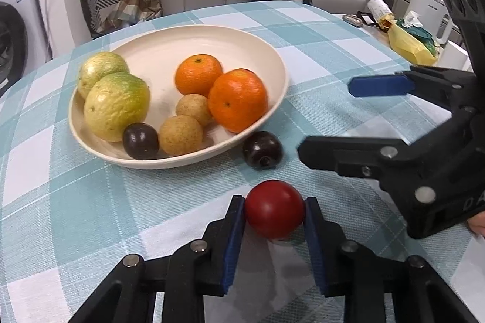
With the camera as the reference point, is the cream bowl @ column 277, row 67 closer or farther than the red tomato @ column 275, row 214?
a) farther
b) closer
a
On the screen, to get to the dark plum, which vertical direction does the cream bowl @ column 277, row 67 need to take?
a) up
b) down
b
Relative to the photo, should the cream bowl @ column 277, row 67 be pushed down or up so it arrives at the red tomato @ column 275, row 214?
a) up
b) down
b
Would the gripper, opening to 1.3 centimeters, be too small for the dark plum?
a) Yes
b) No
a
